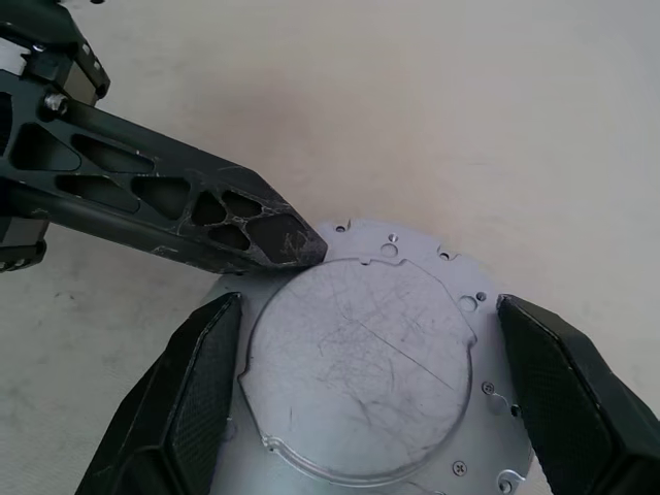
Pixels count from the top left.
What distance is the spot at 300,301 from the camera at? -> 9.9 centimetres
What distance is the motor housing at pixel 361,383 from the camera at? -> 8.8 centimetres
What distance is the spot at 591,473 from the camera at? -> 6.3 centimetres
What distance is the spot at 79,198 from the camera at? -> 8.5 centimetres
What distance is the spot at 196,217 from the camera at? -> 9.3 centimetres
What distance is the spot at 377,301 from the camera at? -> 9.9 centimetres
